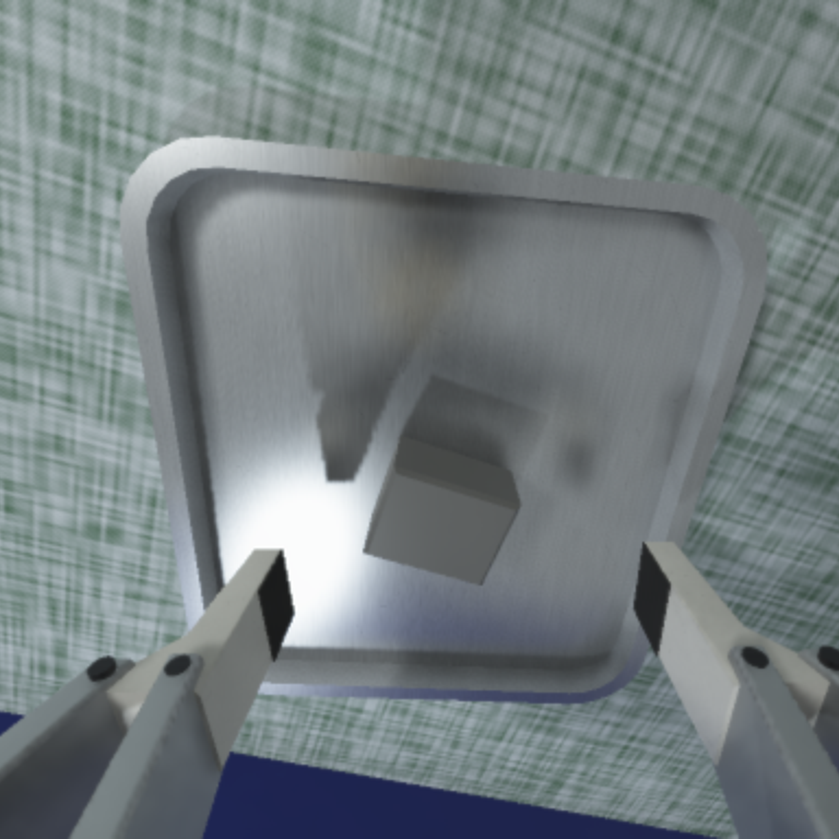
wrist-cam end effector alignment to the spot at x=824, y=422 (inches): 5 to the right, then 1 up
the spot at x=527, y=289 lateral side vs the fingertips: right
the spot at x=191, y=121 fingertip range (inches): 6
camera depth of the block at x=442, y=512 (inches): 5
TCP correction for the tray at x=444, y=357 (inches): 0 to the left, then 2 up
